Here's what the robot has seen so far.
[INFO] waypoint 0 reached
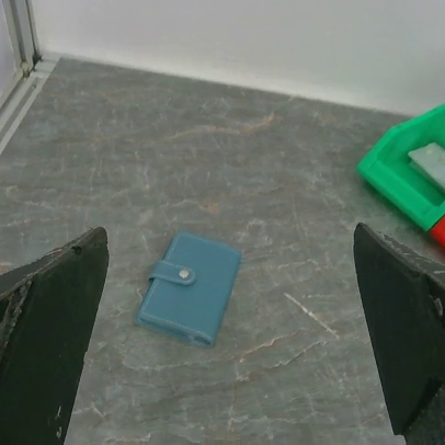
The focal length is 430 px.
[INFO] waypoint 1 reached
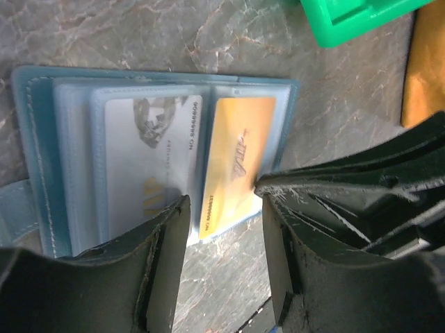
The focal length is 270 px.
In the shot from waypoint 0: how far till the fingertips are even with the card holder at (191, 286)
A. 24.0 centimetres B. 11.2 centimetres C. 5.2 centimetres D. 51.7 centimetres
B
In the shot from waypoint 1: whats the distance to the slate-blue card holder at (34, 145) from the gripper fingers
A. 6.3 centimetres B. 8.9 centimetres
B
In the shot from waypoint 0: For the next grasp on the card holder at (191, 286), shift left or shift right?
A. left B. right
A
